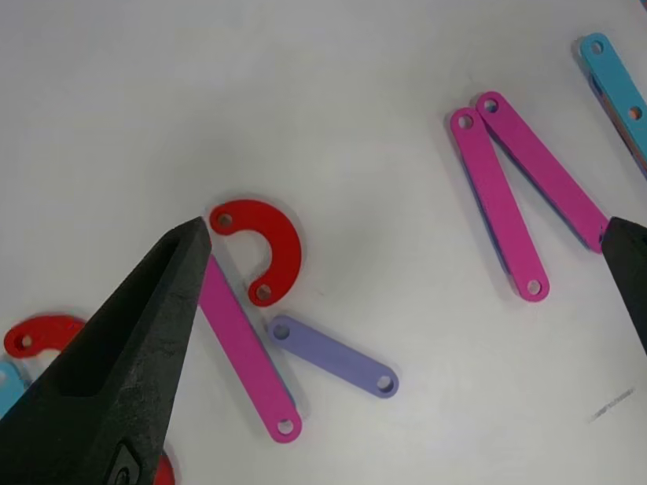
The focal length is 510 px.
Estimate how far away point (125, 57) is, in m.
0.322
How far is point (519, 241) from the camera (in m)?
0.317
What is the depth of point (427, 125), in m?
0.329
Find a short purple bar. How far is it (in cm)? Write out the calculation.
Location: (332, 356)
Edges: (268, 323), (397, 388)
Span in the image = √((397 − 268)² + (388 − 323)²) = 144 px
Real span ≈ 8.9 cm
Distance = focal length × real span / span in the image = 510 × 8.9 / 144 = 31.5 cm
